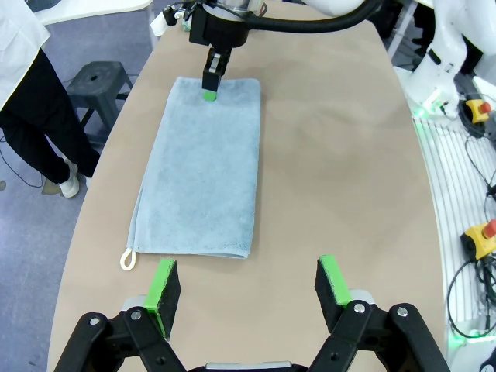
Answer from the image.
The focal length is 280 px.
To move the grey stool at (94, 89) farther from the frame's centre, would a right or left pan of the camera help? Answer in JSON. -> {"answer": "right"}
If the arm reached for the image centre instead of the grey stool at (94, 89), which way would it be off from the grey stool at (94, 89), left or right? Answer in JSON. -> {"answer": "right"}
